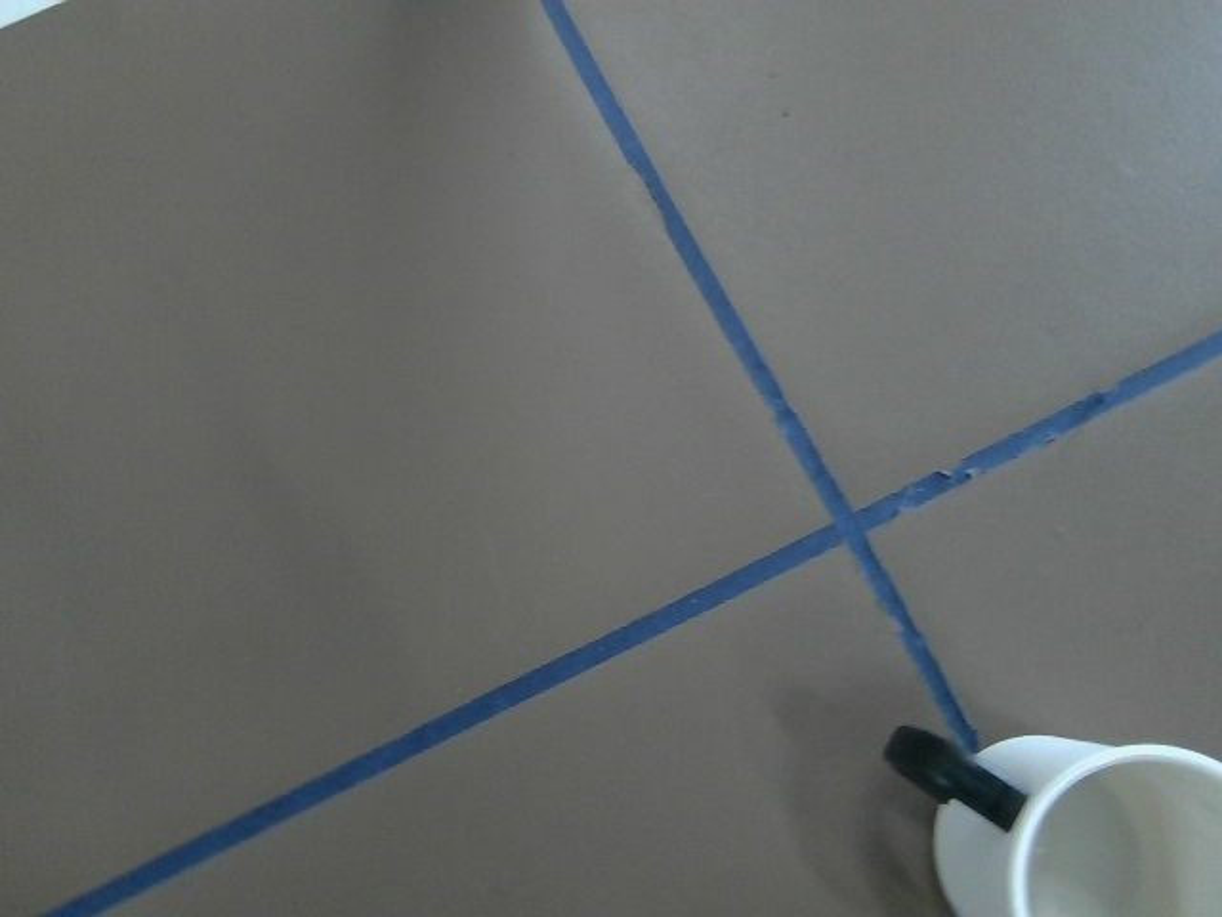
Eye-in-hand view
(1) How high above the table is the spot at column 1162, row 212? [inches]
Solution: ~0.0 in.
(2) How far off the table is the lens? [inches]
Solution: ~15.0 in.
